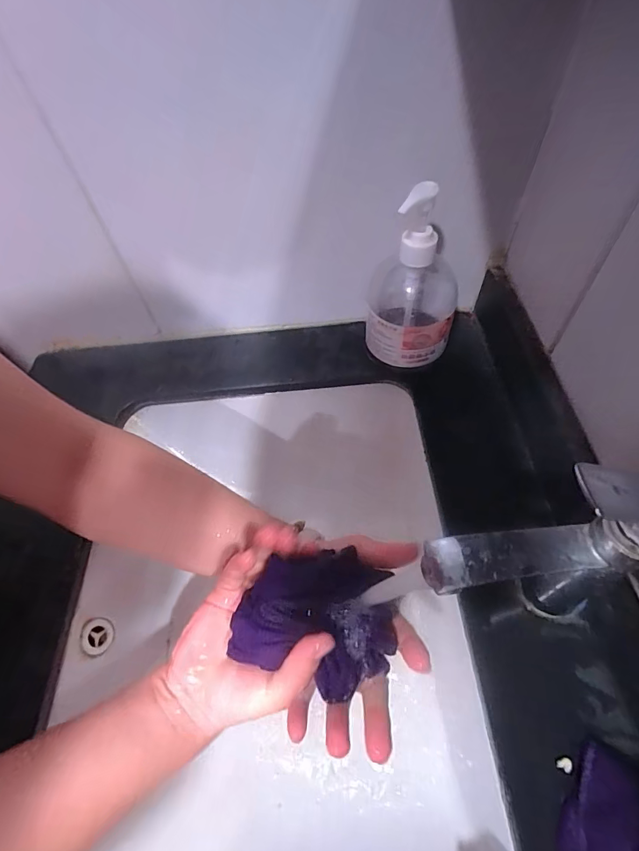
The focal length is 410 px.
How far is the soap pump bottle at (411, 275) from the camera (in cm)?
38.1
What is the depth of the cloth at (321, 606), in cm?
27.3
